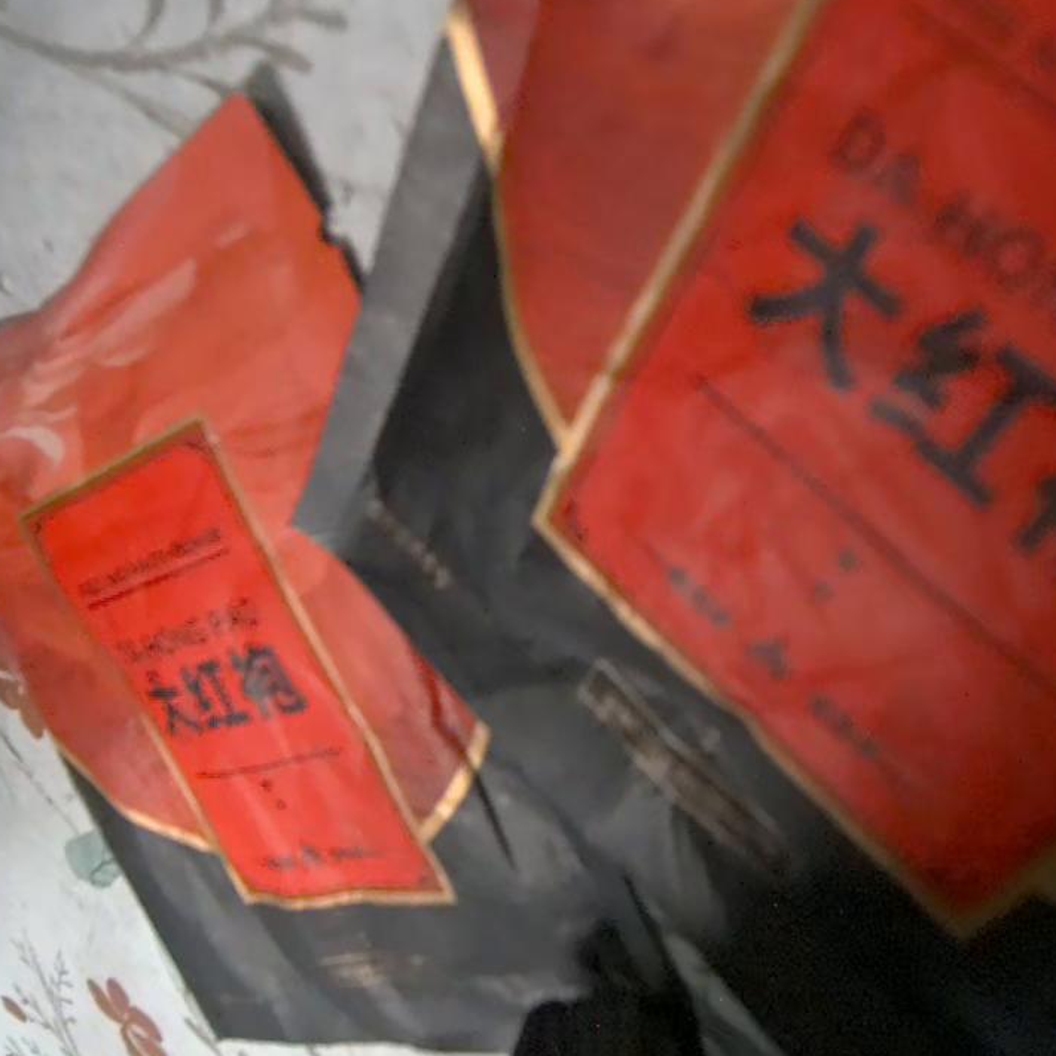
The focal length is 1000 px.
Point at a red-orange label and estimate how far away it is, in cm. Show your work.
Position in the image: (158, 554)
Opposite edges: (111, 469), (343, 898)
Apparent span = √((343 - 111)² + (898 - 469)²) = 488 px
Real span ≈ 5.0 cm
Distance from the camera = focal length × real span / apparent span = 1000 × 5.0 / 488 = 10.2 cm
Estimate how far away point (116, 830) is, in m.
0.134
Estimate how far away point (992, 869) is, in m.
0.064
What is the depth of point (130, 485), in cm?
10.1
